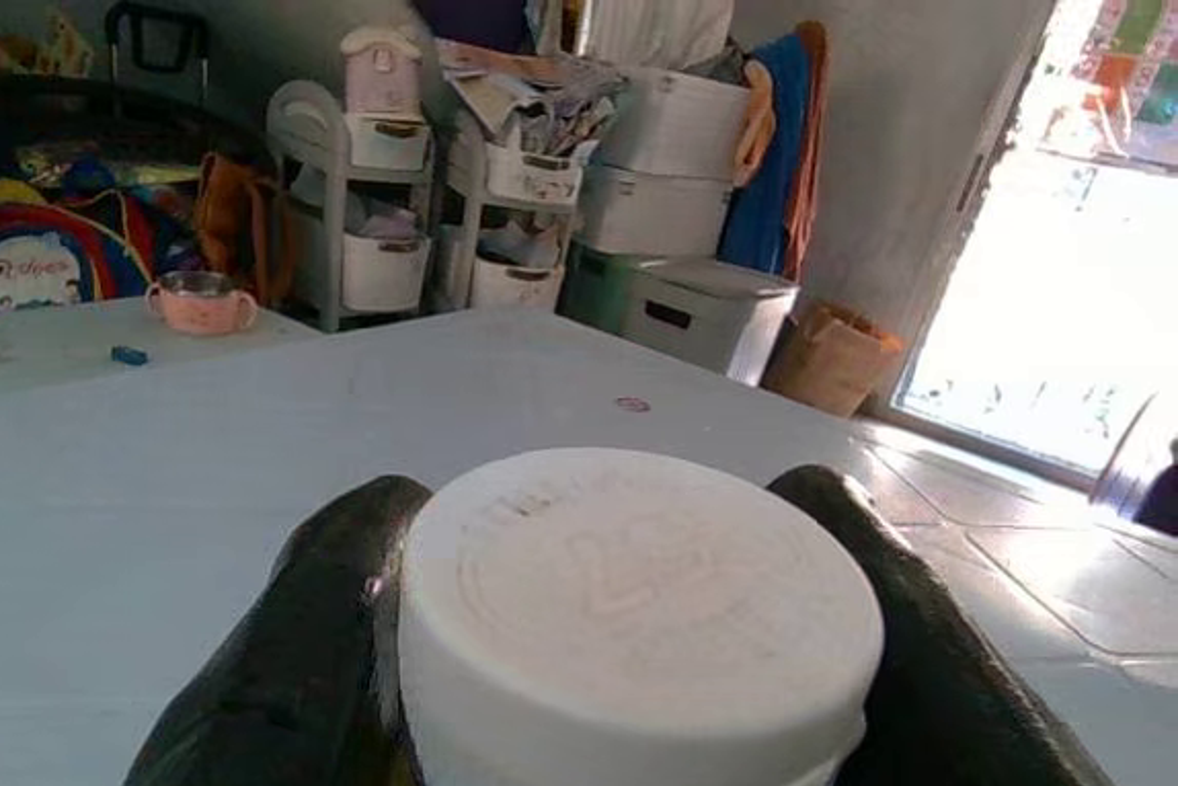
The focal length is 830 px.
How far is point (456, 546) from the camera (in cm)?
6.7
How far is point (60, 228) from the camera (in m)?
1.319
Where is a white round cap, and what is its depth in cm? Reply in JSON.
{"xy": [641, 645], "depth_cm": 5.9}
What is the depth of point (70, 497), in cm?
33.6
